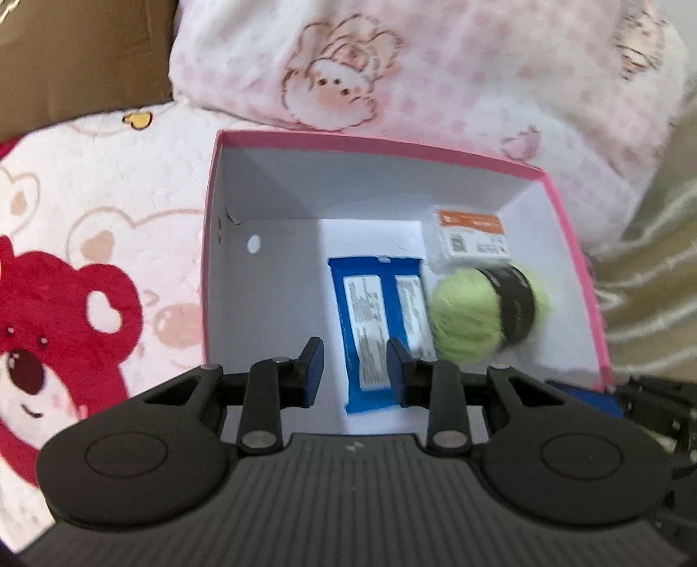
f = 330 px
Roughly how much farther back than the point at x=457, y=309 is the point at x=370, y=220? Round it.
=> 0.07 m
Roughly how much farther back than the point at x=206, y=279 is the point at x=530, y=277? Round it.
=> 0.10 m
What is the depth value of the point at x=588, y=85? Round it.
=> 0.23 m
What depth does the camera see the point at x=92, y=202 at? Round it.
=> 0.22 m
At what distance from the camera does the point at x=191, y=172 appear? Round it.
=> 0.27 m
